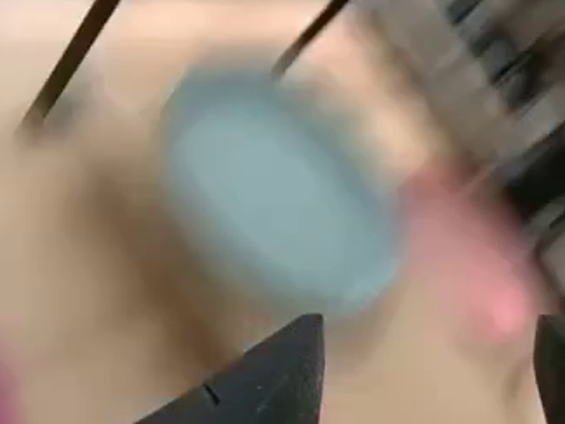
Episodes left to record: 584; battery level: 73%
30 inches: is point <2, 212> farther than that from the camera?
no
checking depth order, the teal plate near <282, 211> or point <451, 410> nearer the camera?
the teal plate near <282, 211>
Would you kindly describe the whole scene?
The scene is heavily blurred, with a pale teal, rounded dish-like object near the middle of a beige surface and a pinkish-red object to its right. Dark gripper fingers reach in from the bottom, and two thin dark bars cross the top. Blurry grey and black shapes fill the upper right corner.
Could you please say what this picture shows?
It is a motion-blurred view from a gripper's camera, looking at a pale blue-green, rounded dish-like object and a pinkish-red object on a beige surface.
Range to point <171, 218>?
12.0 inches
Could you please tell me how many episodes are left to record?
584 episodes
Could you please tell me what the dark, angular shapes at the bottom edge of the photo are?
They appear to be the fingers of the gripper carrying the camera.
